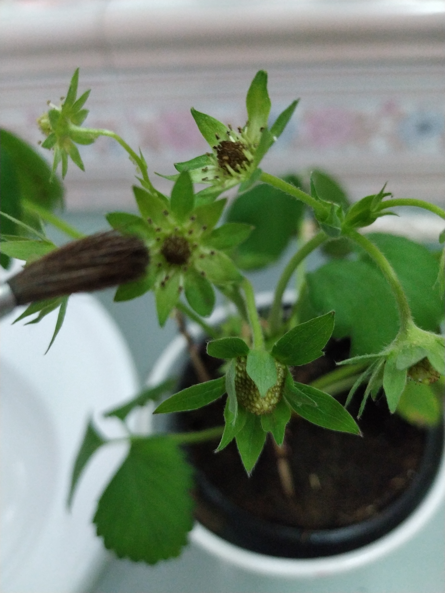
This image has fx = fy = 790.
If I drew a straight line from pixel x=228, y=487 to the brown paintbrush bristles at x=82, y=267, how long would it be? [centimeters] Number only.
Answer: 10.0
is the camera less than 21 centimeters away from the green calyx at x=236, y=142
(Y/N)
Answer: Y.
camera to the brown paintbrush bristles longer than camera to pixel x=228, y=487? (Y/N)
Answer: N.
